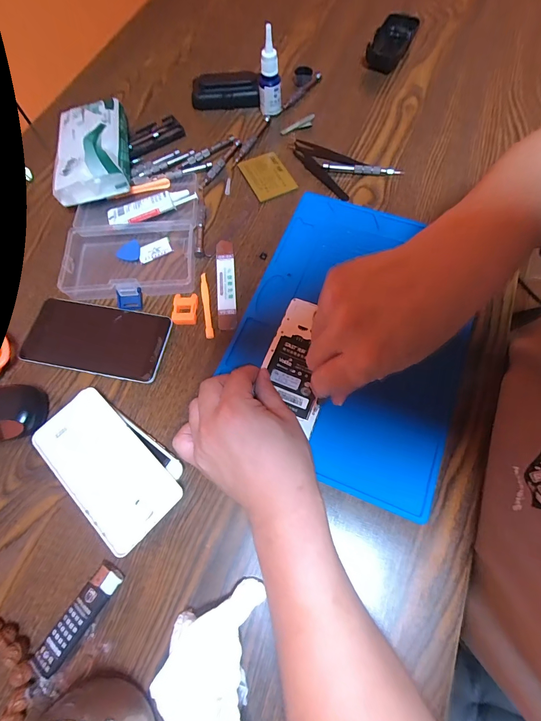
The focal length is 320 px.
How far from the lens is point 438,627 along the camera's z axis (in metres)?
0.255

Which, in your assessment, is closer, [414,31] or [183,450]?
[183,450]

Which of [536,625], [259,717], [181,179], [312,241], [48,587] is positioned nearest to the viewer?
[536,625]

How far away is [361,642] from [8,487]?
0.323 meters

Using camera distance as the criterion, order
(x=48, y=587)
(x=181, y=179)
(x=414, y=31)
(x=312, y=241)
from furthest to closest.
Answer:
(x=414, y=31), (x=181, y=179), (x=312, y=241), (x=48, y=587)

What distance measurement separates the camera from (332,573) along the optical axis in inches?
8.54

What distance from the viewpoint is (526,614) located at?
207 millimetres

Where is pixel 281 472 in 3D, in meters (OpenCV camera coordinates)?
(0.008, 0.082, 0.239)

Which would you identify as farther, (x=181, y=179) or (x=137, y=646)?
(x=181, y=179)

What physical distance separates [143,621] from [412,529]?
9.31 inches

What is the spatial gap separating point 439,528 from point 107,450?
11.98 inches

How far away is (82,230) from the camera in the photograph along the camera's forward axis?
391 millimetres

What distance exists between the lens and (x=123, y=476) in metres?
0.293

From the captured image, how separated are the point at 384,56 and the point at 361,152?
19.2cm

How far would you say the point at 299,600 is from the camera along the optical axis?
0.210 metres

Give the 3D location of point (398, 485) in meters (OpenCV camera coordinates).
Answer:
(0.115, 0.113, 0.292)

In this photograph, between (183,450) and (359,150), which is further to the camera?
(359,150)

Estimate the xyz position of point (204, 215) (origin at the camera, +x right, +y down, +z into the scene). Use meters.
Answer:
(-0.083, -0.182, 0.408)

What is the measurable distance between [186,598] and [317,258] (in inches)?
14.23

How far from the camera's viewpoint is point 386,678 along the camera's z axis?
20.3 centimetres

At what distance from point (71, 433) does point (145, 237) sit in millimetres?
243

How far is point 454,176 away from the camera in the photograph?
42.0 cm

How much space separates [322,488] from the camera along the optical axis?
0.304 meters
